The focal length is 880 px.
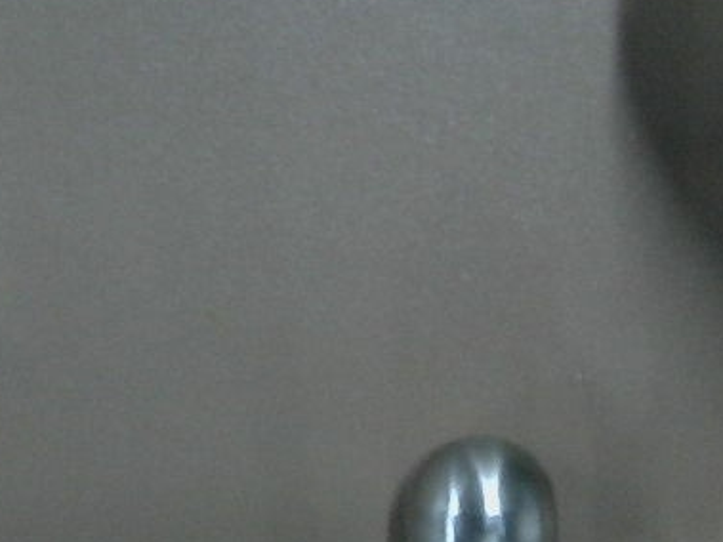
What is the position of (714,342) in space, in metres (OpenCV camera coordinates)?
(0.062, 0.013, 0.153)

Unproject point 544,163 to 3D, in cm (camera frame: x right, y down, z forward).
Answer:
(3.1, -1.8, 14.9)

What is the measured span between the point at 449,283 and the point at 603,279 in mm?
27

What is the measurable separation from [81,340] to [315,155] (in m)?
0.050

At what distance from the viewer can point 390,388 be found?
0.498 ft

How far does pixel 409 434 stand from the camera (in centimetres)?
15.3

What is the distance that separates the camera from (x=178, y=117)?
0.147m

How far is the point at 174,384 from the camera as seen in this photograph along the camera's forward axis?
0.495ft

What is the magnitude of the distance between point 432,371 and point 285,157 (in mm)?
44

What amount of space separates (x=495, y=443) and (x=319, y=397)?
0.103 ft

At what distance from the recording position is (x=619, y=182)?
5.90 inches

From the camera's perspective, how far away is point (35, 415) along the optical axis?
15.1 centimetres

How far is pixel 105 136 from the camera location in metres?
0.147

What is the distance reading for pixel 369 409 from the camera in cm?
15.2

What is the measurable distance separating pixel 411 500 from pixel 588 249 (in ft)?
0.175

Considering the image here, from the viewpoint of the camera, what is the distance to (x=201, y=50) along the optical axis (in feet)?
0.480

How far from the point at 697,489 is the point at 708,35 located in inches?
3.13

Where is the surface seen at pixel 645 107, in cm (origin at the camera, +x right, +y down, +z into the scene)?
(4.9, -2.8, 14.9)
